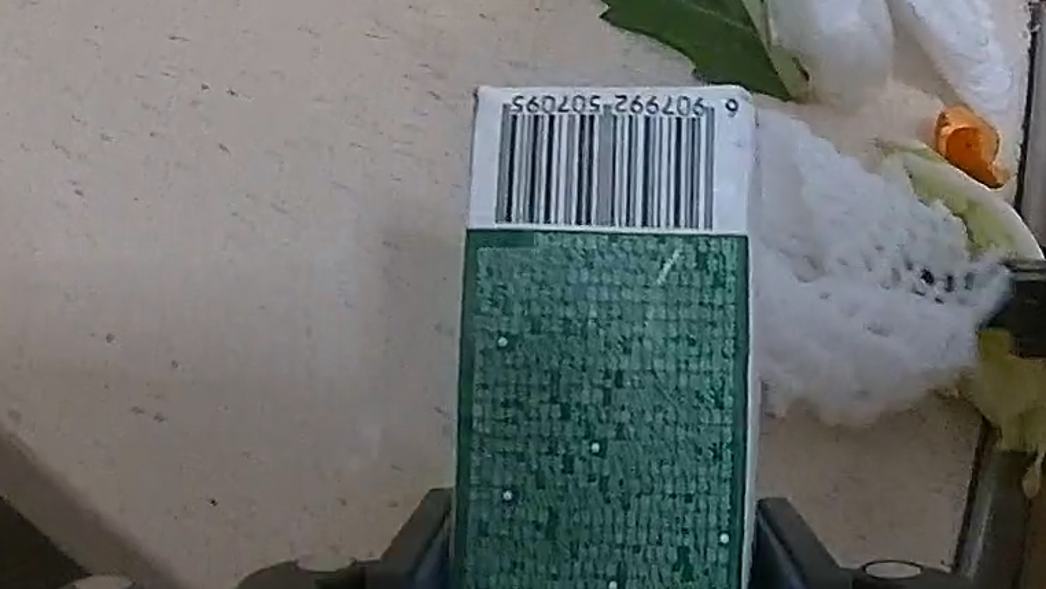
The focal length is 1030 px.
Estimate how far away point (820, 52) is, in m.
0.325
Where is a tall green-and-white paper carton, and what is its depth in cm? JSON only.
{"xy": [601, 427], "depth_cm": 12.5}
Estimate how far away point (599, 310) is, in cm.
12.7
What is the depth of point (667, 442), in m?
0.124
